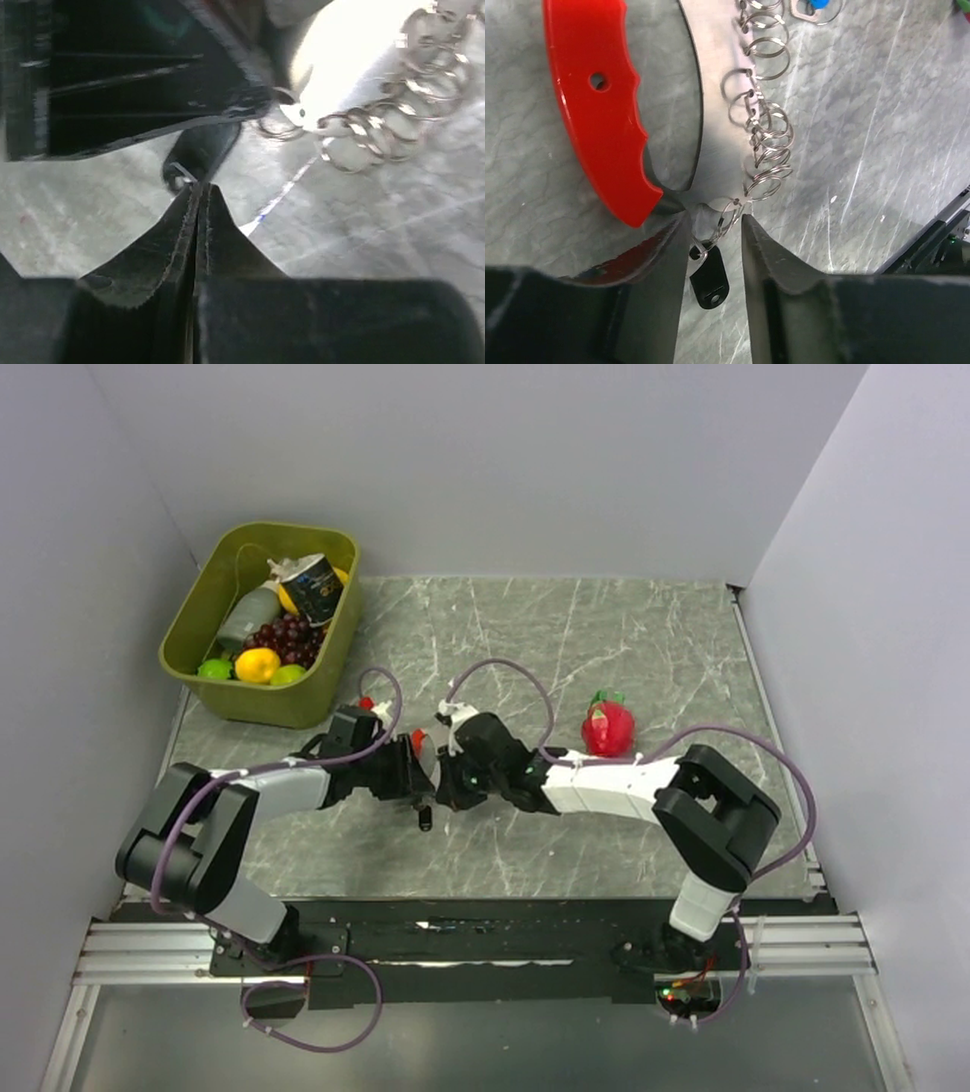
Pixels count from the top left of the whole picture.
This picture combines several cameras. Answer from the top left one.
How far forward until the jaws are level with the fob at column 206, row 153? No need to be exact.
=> around 4 cm
